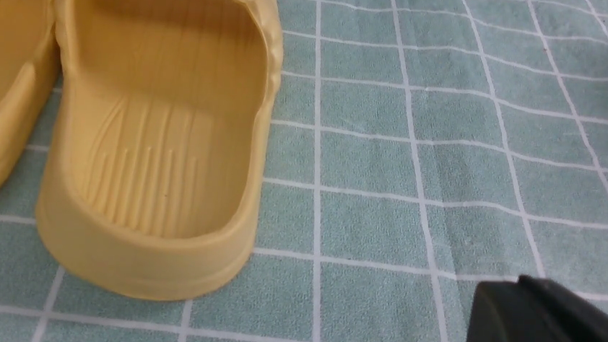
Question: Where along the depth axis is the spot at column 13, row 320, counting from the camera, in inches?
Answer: It's roughly 8.5 inches from the lens.

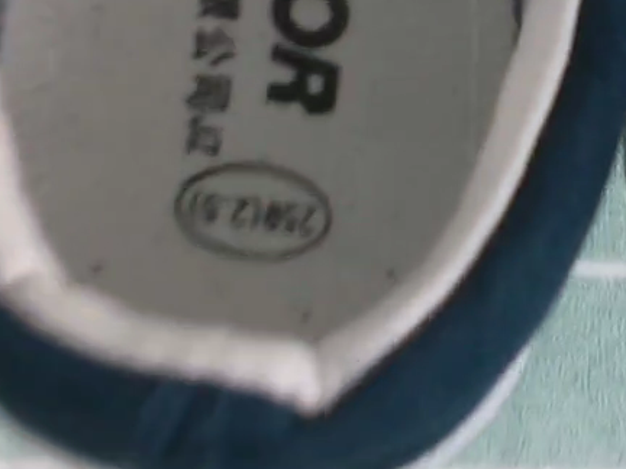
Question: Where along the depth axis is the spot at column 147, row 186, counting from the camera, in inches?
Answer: It's roughly 6.1 inches from the lens.

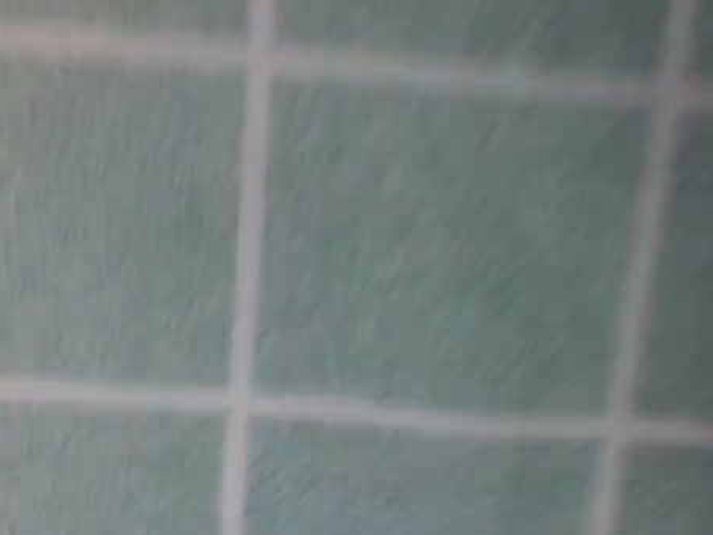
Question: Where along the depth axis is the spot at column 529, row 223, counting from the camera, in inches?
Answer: It's roughly 6.6 inches from the lens.

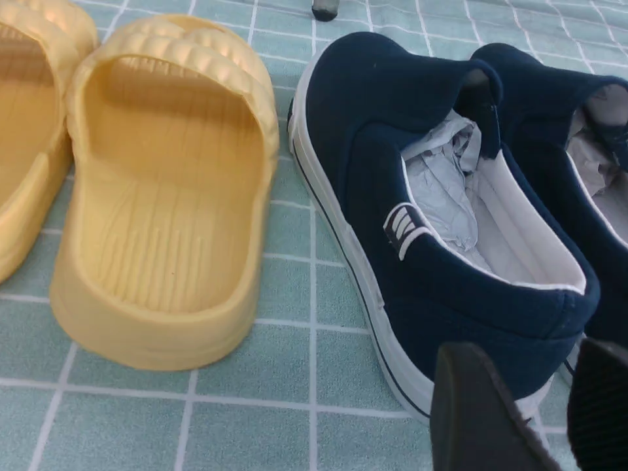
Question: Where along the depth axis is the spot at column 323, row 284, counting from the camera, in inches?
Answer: It's roughly 13.5 inches from the lens.

